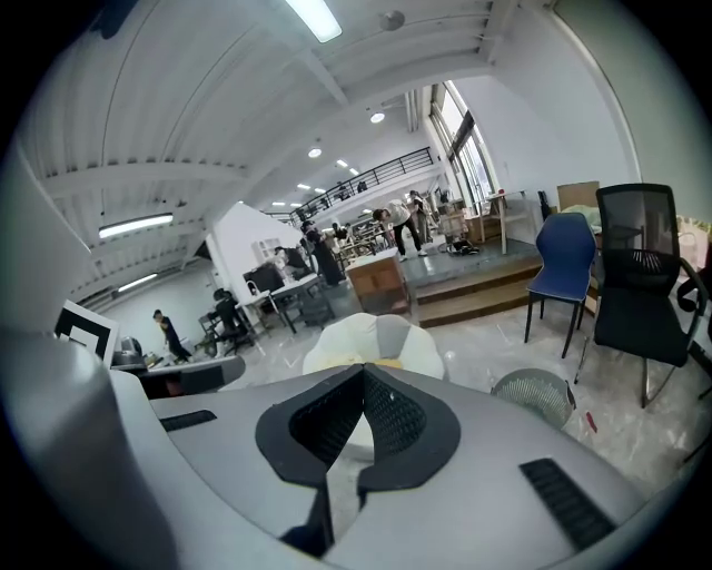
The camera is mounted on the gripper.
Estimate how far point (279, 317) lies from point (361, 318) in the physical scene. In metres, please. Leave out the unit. 2.48
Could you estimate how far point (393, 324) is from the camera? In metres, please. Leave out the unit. 1.14
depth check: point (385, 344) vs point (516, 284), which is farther point (516, 284)
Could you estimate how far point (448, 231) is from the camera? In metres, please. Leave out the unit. 3.15
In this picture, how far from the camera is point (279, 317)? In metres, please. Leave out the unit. 3.04
